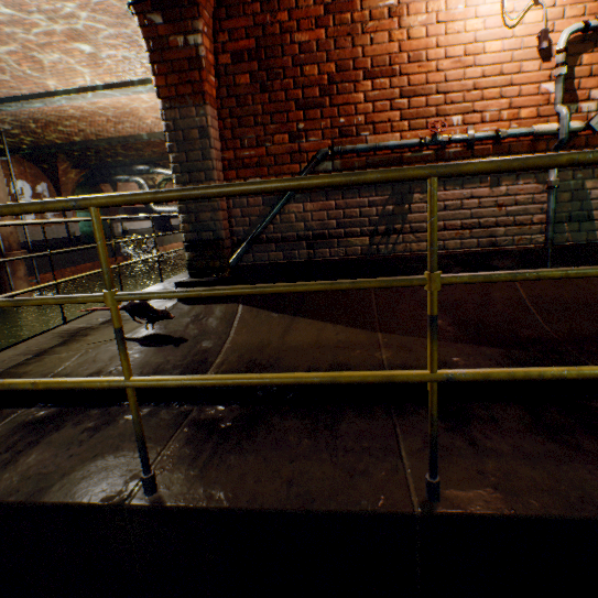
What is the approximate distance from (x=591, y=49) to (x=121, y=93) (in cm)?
927

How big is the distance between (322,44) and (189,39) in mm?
1138

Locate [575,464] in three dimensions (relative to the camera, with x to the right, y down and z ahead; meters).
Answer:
(1.24, 0.74, 1.59)

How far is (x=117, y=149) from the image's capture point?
17.0 meters

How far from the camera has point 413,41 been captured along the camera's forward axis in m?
2.94

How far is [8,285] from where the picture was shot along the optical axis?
12387mm

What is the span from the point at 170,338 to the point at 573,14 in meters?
4.31

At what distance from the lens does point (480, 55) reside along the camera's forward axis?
114 inches

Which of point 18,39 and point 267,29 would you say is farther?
point 18,39

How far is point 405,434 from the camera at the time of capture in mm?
1893

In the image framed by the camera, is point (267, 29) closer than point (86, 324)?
Yes

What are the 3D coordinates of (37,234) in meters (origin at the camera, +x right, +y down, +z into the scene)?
(-13.41, -3.37, 18.23)

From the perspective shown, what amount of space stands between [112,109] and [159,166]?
11.2m

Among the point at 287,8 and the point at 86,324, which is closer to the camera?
the point at 287,8

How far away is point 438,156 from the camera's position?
3151 millimetres

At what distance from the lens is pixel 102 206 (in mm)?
1330

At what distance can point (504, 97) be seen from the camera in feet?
9.73

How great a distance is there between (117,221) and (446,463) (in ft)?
88.7

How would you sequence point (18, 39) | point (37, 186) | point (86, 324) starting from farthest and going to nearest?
point (37, 186)
point (18, 39)
point (86, 324)

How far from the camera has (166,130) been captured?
319 cm

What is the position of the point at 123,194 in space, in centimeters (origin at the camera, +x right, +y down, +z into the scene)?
(-65, -39, 130)

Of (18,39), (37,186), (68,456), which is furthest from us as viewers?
(37,186)

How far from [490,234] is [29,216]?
21386 millimetres
